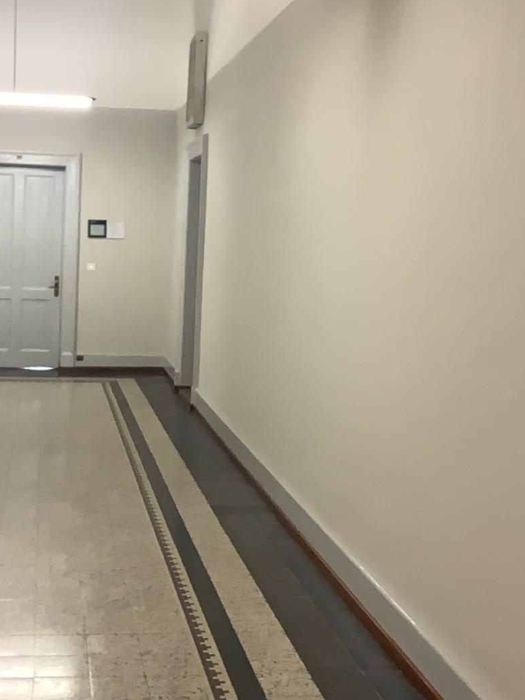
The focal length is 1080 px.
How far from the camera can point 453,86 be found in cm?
383

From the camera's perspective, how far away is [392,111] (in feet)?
14.7

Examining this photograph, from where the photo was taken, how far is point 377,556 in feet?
15.1

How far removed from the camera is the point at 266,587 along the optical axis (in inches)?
197

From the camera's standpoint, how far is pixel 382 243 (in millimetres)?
4598

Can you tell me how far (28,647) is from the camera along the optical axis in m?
4.06

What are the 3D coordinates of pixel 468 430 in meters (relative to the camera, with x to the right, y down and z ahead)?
(0.68, 0.26, 3.66)

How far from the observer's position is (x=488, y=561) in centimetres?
347

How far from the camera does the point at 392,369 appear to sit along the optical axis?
4.44m

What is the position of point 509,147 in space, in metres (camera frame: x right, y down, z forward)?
(0.76, -0.63, 3.37)

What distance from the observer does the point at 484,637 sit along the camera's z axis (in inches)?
138

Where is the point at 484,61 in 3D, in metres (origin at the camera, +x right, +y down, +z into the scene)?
(0.72, -0.95, 3.56)
